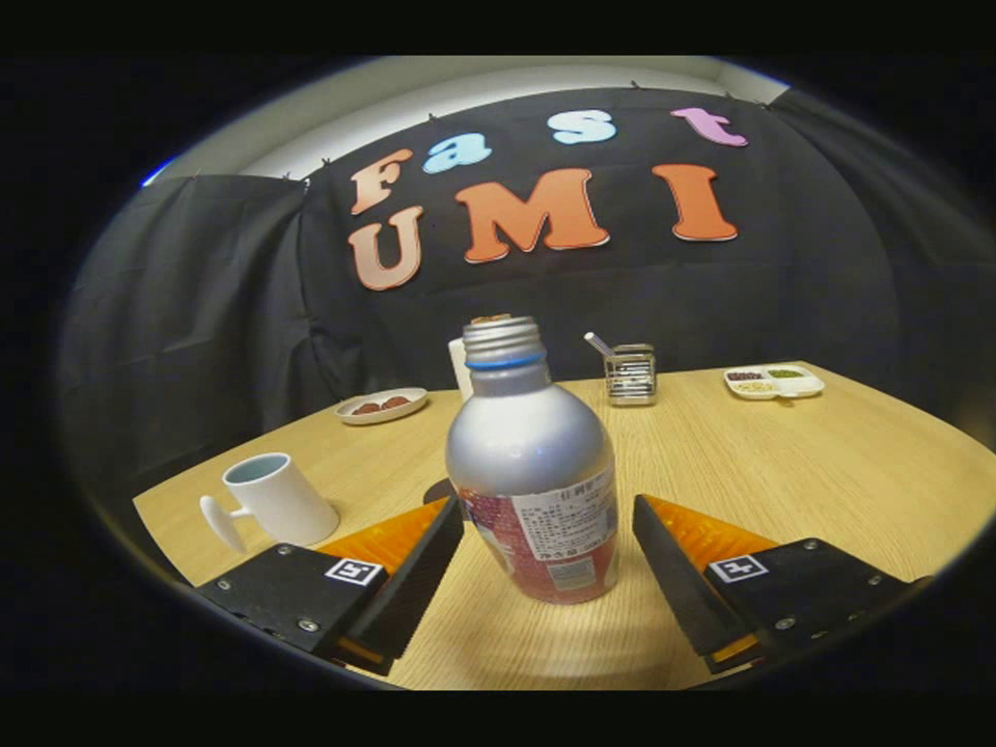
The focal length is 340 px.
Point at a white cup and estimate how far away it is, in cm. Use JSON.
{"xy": [276, 500], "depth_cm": 20.2}
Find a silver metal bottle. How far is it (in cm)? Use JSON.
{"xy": [534, 467], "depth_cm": 11.6}
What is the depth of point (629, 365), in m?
0.519
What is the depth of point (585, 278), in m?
0.785
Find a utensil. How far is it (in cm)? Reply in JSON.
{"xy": [631, 374], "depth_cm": 51.8}
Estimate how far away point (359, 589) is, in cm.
6.3
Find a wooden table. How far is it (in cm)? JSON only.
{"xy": [799, 476], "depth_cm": 23.1}
